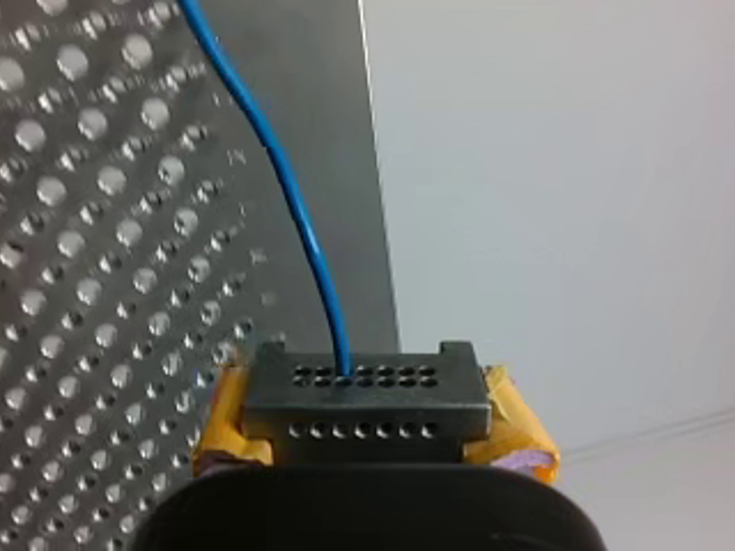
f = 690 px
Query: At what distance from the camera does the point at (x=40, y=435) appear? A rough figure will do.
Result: 28 centimetres
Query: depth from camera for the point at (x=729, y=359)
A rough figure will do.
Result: 128 centimetres
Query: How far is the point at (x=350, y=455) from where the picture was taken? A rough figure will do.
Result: 11 centimetres
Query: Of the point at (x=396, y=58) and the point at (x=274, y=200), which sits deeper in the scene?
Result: The point at (x=396, y=58)
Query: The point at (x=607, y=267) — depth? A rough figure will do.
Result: 105 centimetres
